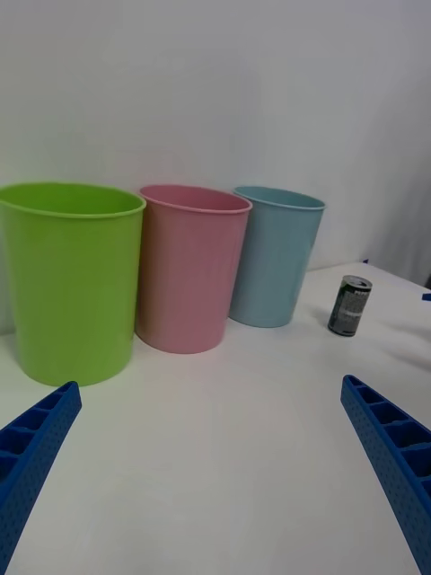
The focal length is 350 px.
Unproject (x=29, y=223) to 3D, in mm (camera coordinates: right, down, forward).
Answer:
(-186, -66, 352)

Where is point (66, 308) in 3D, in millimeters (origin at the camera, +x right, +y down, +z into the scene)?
(-165, 21, 393)

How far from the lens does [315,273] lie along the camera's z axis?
93.7cm

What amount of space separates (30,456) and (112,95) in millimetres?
497

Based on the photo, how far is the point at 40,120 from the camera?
0.447 metres

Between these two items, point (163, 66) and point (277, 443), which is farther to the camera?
point (163, 66)

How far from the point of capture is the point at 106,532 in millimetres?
289

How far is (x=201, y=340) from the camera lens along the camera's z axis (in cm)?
52.7

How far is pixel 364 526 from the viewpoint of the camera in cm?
32.2

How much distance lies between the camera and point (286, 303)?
62.7 centimetres

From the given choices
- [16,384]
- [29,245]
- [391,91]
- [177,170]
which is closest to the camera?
[29,245]

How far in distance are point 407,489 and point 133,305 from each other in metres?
0.395

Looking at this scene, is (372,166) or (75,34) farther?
(372,166)

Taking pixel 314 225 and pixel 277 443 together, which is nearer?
pixel 277 443

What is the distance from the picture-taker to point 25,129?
0.442m

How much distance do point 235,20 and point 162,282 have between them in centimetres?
42.1

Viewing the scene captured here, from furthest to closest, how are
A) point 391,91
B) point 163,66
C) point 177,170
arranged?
1. point 391,91
2. point 177,170
3. point 163,66

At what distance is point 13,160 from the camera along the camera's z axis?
449 mm

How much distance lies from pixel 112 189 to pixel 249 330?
0.322 meters

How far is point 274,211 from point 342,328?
255mm

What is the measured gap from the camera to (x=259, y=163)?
2.249ft

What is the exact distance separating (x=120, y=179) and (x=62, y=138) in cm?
9.7

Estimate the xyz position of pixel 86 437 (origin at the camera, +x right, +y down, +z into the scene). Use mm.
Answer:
(-135, 157, 371)
